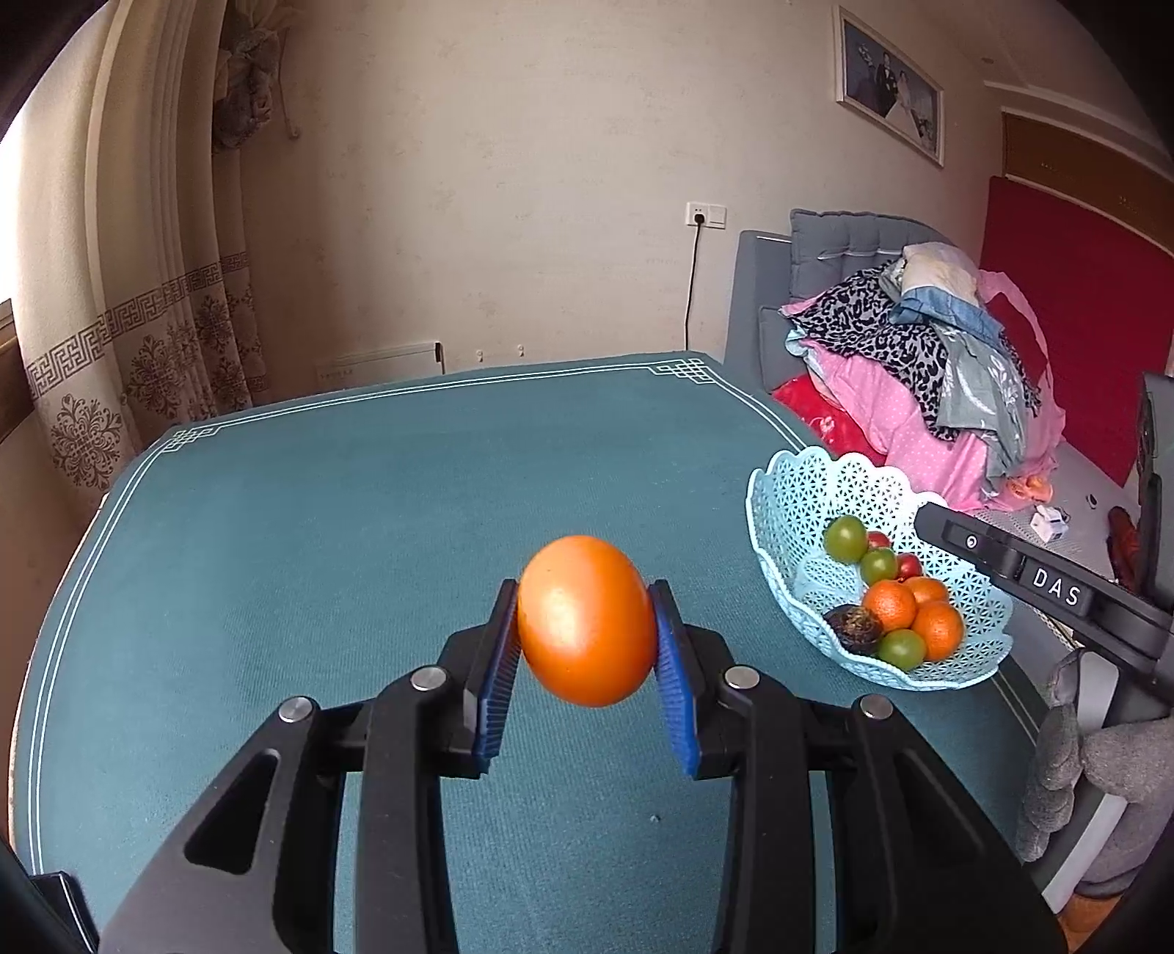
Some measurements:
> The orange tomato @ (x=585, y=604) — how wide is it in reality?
Approx. 3.3 centimeters
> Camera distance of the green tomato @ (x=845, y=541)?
Approx. 28.2 centimeters
